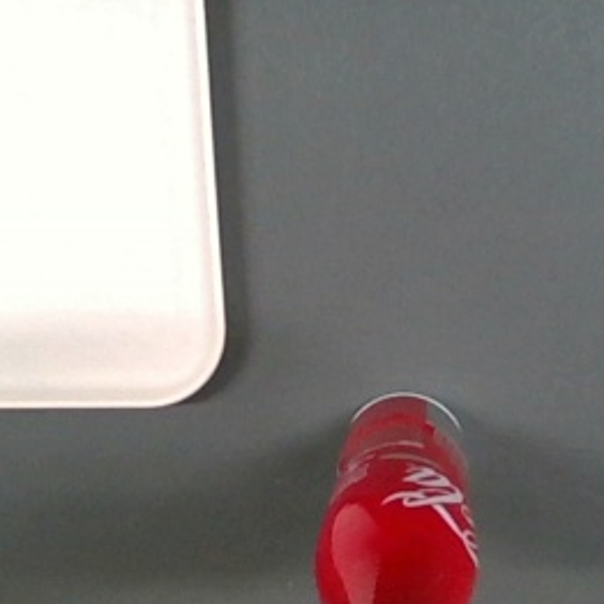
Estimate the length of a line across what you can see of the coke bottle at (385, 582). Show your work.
Physical size ≈ 4.8 cm
Edges: (316, 582), (476, 582)
Size in pixels = 476 - 316 = 160 px
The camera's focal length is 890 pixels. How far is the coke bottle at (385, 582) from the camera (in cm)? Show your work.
Distance = focal length × physical size / size in pixels = 890 × 4.8 / 160 = 26.7 cm
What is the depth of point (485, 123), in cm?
35.3
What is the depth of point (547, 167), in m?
0.356
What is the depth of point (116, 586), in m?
0.408
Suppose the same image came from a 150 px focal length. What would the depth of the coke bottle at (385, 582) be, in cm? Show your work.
Distance = focal length × physical size / size in pixels = 150 × 4.8 / 160 = 4.5 cm
